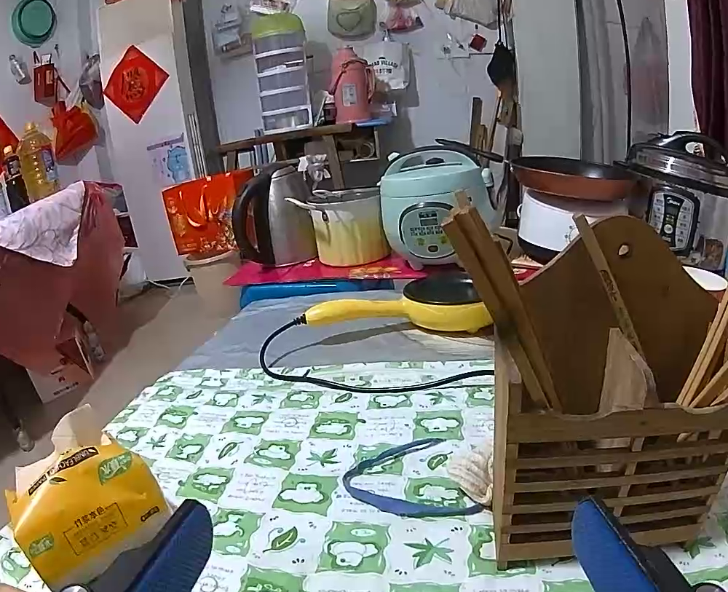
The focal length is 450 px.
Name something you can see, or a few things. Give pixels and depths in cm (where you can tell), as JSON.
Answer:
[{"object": "blue band", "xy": [398, 507]}, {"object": "yellow tissue pack", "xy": [86, 515], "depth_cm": 23.1}, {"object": "slatted wooden utensil holder", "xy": [618, 464], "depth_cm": 19.7}]

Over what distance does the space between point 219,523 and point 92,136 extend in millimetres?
2914

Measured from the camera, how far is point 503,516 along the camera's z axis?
0.215 metres

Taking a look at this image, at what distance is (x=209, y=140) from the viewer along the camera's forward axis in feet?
7.593

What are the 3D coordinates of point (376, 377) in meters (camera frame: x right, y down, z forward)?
(0.013, 0.090, 0.488)

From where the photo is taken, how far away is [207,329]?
186.0 cm

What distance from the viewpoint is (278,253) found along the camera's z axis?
3.266ft

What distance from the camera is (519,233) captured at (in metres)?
0.843

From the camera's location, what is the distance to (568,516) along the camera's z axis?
8.35 inches

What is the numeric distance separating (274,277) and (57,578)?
0.773 meters

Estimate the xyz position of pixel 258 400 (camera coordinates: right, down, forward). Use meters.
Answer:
(-0.116, 0.110, 0.466)

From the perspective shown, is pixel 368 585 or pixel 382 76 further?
pixel 382 76

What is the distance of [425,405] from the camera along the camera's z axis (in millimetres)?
413

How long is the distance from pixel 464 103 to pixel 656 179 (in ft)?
5.435

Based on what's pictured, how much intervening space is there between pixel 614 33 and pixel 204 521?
2547 mm

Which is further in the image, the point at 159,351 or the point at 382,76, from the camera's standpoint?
the point at 382,76

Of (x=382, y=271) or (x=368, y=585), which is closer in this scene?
(x=368, y=585)

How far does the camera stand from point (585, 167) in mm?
842
